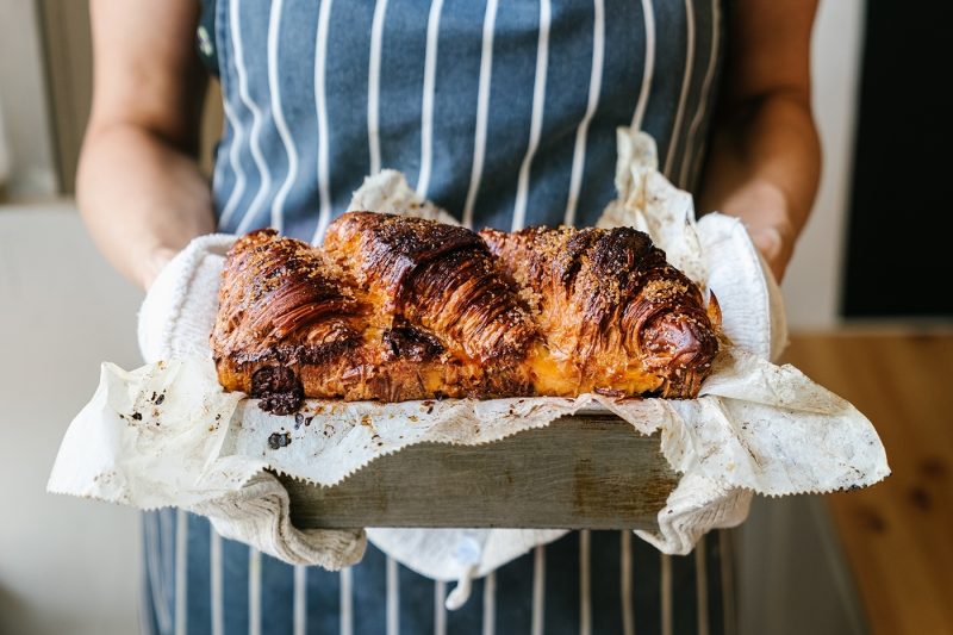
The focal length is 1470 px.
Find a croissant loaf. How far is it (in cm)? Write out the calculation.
Location: (459, 316)
Opposite edges: (219, 312), (716, 316)
Apparent span = √((716 − 219)² + (316 − 312)²) = 497 px
Real span ≈ 22.5 cm
Depth = focal length × real span / apparent span = 1470 × 22.5 / 497 = 66.5 cm
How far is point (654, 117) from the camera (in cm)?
84.7
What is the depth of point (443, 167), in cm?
83.3
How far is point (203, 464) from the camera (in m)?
0.631
